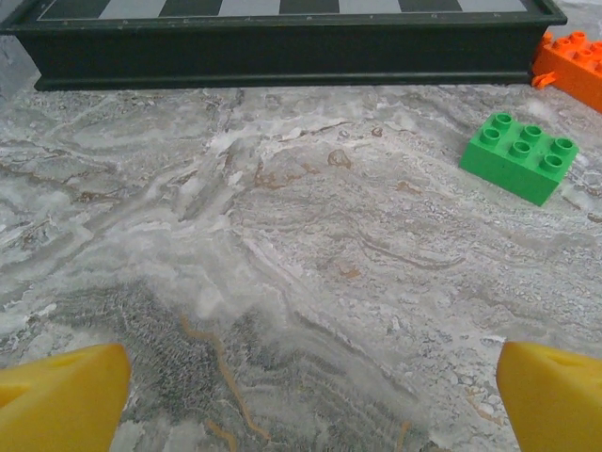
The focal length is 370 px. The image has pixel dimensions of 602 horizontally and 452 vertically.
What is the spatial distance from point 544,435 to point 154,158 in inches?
8.65

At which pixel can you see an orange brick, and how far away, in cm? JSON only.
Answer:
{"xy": [572, 58], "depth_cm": 24.1}

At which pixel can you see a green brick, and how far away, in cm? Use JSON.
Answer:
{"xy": [518, 156], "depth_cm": 18.9}

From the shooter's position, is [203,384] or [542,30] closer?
[203,384]

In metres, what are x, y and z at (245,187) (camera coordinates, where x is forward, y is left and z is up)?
(0.206, 0.034, 0.022)

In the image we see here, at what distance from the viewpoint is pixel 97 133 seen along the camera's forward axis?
237 mm

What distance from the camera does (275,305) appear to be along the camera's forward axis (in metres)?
0.17

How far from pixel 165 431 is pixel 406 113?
0.717 ft

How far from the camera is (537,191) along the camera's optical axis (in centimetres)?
19.0

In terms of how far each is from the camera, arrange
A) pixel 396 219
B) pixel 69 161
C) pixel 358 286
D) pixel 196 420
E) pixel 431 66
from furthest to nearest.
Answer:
pixel 431 66 → pixel 69 161 → pixel 396 219 → pixel 358 286 → pixel 196 420

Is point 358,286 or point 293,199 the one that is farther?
point 293,199

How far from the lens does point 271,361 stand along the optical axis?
0.15 m

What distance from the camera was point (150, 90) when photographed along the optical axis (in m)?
0.26

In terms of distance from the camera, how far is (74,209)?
0.20 m

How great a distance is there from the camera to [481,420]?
0.448 feet

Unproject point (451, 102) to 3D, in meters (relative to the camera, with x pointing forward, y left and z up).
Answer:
(0.247, -0.098, 0.084)

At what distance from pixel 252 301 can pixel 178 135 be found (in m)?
0.13

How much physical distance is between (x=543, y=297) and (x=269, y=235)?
0.13 metres

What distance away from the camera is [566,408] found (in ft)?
0.23
